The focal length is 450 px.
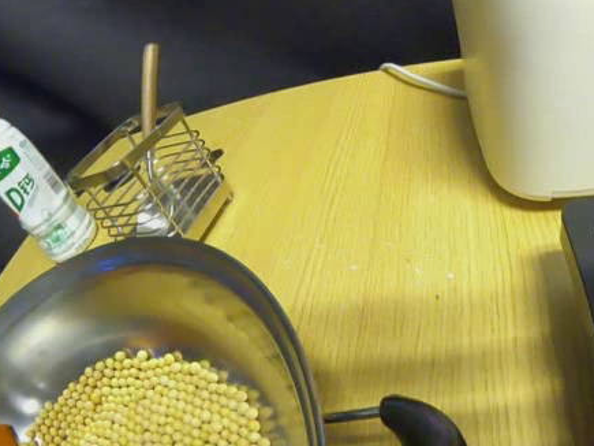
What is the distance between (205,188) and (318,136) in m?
0.139

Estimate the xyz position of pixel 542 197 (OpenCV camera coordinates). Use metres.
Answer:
(0.156, -0.022, 0.249)

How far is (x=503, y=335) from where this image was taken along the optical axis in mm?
201

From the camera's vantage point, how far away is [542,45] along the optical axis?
0.179 metres

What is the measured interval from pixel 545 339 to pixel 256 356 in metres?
0.150

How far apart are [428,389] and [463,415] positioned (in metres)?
0.024

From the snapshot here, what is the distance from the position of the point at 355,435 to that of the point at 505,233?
17.1cm

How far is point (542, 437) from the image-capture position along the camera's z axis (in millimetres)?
149

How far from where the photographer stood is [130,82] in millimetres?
657

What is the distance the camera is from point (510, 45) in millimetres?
190

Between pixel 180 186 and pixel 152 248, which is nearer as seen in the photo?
pixel 152 248

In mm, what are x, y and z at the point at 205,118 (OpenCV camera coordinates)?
(-132, -167, 591)

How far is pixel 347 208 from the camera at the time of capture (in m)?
0.335

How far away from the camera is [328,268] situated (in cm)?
28.9

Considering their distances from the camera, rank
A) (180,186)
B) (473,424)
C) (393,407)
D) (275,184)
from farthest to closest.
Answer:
(275,184) → (180,186) → (473,424) → (393,407)

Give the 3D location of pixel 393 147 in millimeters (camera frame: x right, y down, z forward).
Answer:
(85, -79, 382)

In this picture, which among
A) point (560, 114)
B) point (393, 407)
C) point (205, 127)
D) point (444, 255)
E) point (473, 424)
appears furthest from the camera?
point (205, 127)

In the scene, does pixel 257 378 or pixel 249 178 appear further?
pixel 249 178

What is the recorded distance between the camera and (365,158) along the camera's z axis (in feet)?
1.255

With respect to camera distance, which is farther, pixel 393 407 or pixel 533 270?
pixel 533 270

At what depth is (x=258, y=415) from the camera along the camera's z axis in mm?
207

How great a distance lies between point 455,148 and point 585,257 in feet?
0.696

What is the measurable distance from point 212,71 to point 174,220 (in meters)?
0.418
